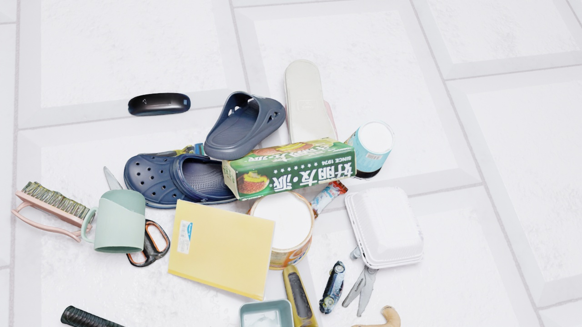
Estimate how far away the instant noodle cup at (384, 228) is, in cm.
85.2
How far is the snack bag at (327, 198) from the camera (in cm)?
89.2
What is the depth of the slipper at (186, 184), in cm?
83.4
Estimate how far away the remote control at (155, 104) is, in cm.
92.7
